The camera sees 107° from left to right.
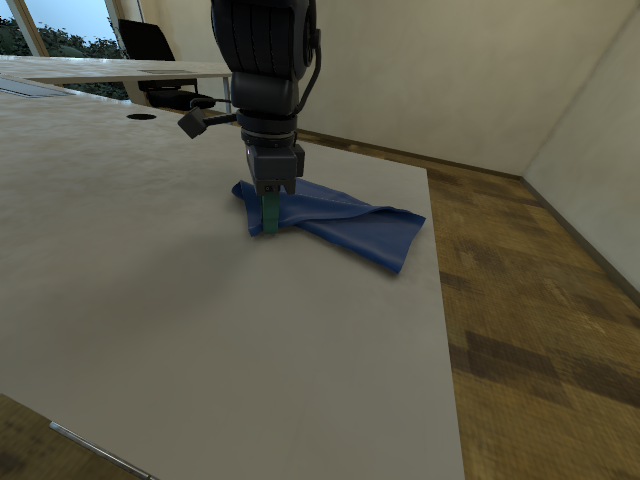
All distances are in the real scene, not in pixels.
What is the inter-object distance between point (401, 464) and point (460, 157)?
3.729 m

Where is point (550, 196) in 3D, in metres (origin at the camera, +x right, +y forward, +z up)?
(2.403, 2.479, 0.454)

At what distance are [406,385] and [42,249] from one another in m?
0.441

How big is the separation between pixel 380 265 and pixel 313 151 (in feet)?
1.596

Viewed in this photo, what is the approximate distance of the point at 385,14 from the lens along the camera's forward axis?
2628 mm

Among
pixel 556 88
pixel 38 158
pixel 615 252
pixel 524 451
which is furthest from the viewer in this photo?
pixel 556 88

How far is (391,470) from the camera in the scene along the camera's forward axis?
17.0 cm

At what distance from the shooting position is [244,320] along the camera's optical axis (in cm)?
24.9

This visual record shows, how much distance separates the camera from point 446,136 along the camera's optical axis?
309.0cm

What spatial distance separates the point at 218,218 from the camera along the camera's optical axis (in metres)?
0.384

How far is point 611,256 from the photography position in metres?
1.707

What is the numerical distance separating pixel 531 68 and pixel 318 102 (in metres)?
2.405

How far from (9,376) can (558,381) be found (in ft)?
5.255

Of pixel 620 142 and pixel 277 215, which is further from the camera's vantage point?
pixel 620 142

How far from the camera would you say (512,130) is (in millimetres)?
2851

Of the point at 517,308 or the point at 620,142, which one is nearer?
the point at 517,308

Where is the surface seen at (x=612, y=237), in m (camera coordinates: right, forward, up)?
(2.140, 1.739, 0.018)

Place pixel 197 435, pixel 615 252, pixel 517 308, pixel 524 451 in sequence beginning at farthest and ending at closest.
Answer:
pixel 615 252, pixel 517 308, pixel 524 451, pixel 197 435

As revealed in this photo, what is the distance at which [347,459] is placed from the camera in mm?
172

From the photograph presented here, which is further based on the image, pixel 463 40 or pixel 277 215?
pixel 463 40

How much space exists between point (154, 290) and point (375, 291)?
0.844 feet

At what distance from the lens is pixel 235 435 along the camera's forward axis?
17.5cm

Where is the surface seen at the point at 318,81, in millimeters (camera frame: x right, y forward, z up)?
(-20, 3187, 2125)
